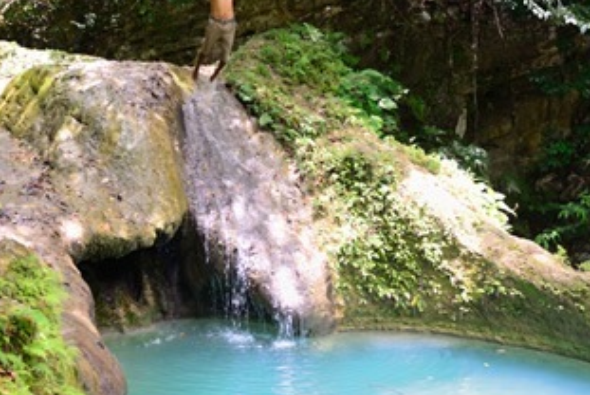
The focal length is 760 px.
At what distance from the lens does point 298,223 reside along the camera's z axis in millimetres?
9531

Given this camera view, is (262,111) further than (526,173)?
No

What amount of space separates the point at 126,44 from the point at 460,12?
6.39 metres

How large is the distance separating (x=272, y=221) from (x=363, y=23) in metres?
5.73

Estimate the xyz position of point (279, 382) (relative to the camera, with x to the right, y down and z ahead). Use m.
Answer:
(-0.15, 1.76, 7.31)

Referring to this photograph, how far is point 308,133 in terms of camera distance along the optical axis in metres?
10.3

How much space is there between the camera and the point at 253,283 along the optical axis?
8.84 metres

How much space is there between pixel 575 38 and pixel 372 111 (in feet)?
13.7

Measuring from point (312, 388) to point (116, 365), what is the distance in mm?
1836

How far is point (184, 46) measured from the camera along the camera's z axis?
14.2 metres

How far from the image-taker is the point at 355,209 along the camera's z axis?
31.7 feet

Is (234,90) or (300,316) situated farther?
(234,90)

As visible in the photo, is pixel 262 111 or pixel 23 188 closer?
pixel 23 188

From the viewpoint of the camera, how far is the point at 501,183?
43.3 ft

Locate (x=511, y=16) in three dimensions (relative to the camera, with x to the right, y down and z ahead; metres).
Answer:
(3.73, -3.14, 13.17)

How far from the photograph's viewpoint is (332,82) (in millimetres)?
11729

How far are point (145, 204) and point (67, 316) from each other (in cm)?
252

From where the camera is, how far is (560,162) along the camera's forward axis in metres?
12.9

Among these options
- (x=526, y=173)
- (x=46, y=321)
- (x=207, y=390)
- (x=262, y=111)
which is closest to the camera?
(x=46, y=321)

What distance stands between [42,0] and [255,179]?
8.49m

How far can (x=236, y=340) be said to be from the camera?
8.51 metres

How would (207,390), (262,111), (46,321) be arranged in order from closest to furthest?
(46,321) < (207,390) < (262,111)

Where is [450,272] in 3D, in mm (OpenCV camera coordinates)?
(1801, 866, 8947)
